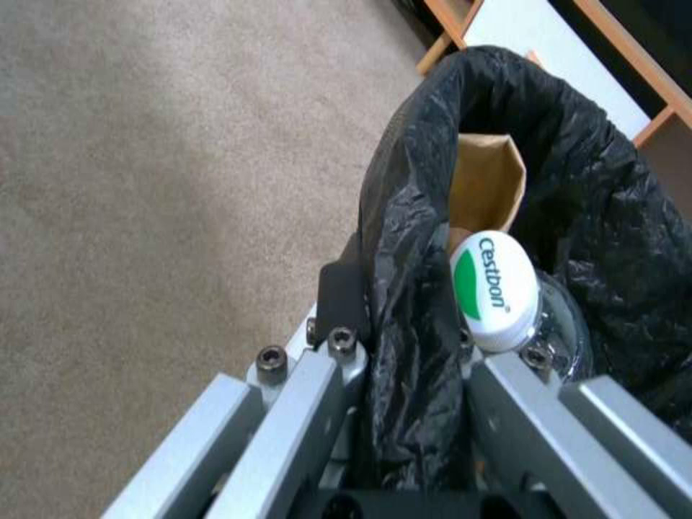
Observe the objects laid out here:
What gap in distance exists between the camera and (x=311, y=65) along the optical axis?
0.869 m

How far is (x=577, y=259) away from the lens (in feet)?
0.682

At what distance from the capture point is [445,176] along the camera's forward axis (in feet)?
0.348

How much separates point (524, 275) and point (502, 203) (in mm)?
39

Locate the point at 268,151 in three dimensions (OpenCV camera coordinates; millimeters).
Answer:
(-145, -152, 661)

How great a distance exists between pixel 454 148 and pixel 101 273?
45.7cm

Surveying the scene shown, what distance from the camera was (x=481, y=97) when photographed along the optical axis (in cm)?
14.3

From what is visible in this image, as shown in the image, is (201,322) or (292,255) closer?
(201,322)

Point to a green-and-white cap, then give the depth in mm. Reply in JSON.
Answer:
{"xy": [494, 289], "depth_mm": 110}

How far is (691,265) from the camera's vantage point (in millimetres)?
184

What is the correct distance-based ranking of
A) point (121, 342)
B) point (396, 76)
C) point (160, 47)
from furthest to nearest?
point (396, 76) > point (160, 47) > point (121, 342)

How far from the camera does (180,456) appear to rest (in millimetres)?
62

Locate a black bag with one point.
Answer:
(411, 216)

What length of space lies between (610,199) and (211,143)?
571 millimetres

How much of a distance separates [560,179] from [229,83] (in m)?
0.657

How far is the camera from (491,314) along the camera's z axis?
10.9cm

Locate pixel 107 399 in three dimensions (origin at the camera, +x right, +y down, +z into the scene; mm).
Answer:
(-255, 113, 372)

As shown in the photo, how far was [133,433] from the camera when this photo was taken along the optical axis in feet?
1.217

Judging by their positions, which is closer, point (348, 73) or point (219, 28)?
point (219, 28)
